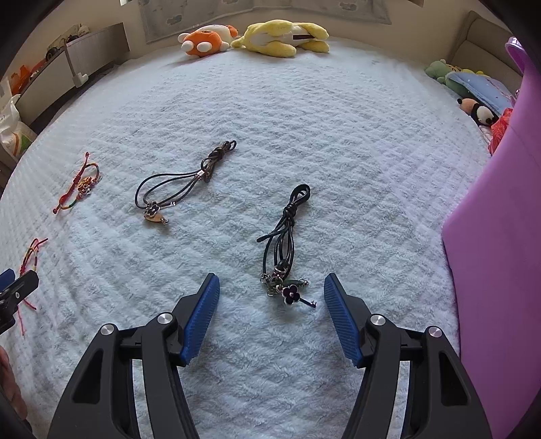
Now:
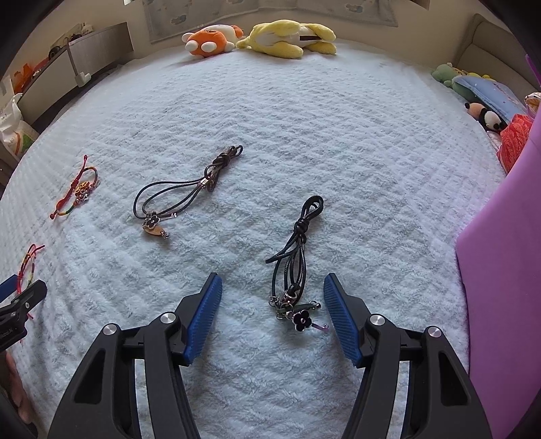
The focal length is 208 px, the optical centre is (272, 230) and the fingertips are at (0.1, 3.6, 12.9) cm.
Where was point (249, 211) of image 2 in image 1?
[242, 198]
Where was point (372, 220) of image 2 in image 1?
[357, 206]
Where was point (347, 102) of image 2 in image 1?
[336, 99]
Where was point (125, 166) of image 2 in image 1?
[126, 162]
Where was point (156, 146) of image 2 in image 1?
[155, 142]
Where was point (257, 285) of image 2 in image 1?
[250, 263]
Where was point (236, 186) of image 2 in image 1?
[230, 177]
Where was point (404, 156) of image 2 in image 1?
[391, 149]
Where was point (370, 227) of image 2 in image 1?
[355, 212]
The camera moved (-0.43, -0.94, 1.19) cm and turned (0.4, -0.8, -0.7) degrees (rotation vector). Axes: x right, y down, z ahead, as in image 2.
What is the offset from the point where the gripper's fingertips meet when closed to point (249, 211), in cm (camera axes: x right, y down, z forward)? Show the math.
Same point in image 1: (242, 198)
Lens distortion: small
With the camera's turn undone = (242, 198) rotated by (-0.4, 0.8, 0.7) degrees = (245, 199)
Shift in y = 199 - 211 = -12 px
Pixels from centre = 199 - 230 = -31 px
Depth = (focal length * move down - pixels from centre * move ahead) / shift = (208 * (-0.94) - (-31) * 1.19) / (-12) = (-195.52 - (-36.89)) / (-12) = -158.63 / (-12) = 13.2 cm
Right of the camera = (x - centre x) * depth / focal length = (249 - 272) * 13.2 / 208 = -1.5 cm
Down from the camera = (y - centre y) * depth / focal length = (211 - 230) * 13.2 / 208 = -1.2 cm
Offset = (right, down, depth) - fingertips = (-1.5, -1.2, 13.2) - (0.1, 3.6, 12.9) = (-1.6, -4.8, 0.3) cm
Would the fingertips close on that exact spot? no
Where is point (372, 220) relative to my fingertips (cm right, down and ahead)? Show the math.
Same point in image 1: (357, 206)
Lens distortion: small
With the camera's turn undone = (357, 206) rotated by (-0.4, 0.8, 0.7) degrees = (361, 208)
Shift in y = 208 - 220 = -12 px
Pixels from centre = 208 - 230 = -22 px
Depth = (focal length * move down - pixels from centre * move ahead) / shift = (208 * (-0.94) - (-22) * 1.19) / (-12) = (-195.52 - (-26.18)) / (-12) = -169.34 / (-12) = 14.1 cm
Right of the camera ≈ 7.4 cm
Down from the camera ≈ -0.8 cm
Offset = (right, down, depth) - fingertips = (7.4, -0.8, 14.1) - (0.1, 3.6, 12.9) = (7.3, -4.4, 1.2) cm
Would the fingertips close on that exact spot? no
